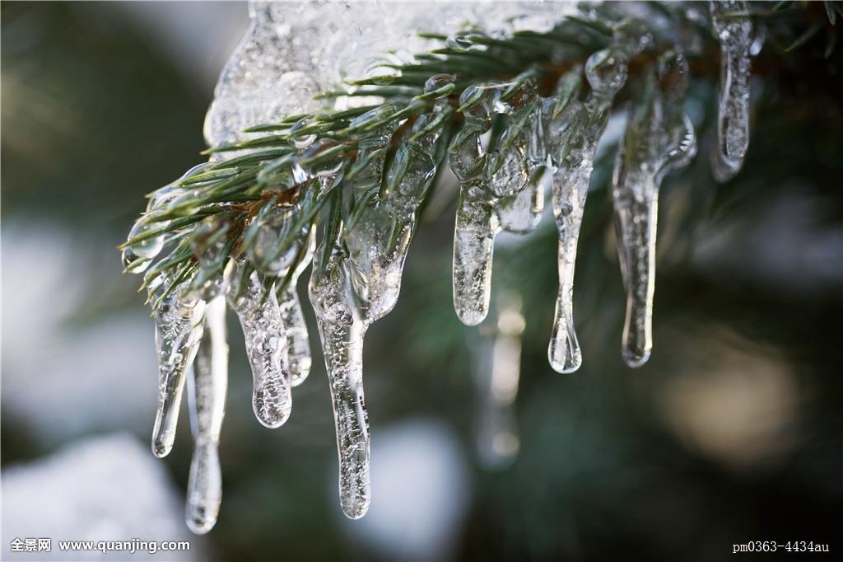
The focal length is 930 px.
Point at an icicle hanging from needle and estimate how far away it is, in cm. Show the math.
Location: (640, 189)
Opposite edges: (627, 363), (665, 55)
Apparent size = √((665 - 627)² + (363 - 55)²) = 310 px
Physical size ≈ 6.4 cm
Distance = focal length × physical size / apparent size = 930 × 6.4 / 310 = 19.2 cm
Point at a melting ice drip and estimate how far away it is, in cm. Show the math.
Location: (366, 283)
Opposite edges: (343, 508), (434, 77)
Apparent size = √((434 - 343)² + (508 - 77)²) = 441 px
Physical size ≈ 8.1 cm
Distance = focal length × physical size / apparent size = 930 × 8.1 / 441 = 17.1 cm
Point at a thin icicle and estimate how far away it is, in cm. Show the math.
Location: (575, 180)
Opposite edges: (556, 367), (593, 54)
Apparent size = √((593 - 556)² + (367 - 54)²) = 315 px
Physical size ≈ 6.2 cm
Distance = focal length × physical size / apparent size = 930 × 6.2 / 315 = 18.3 cm
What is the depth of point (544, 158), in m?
0.18
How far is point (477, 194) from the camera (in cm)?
17.7
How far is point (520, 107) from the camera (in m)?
0.18
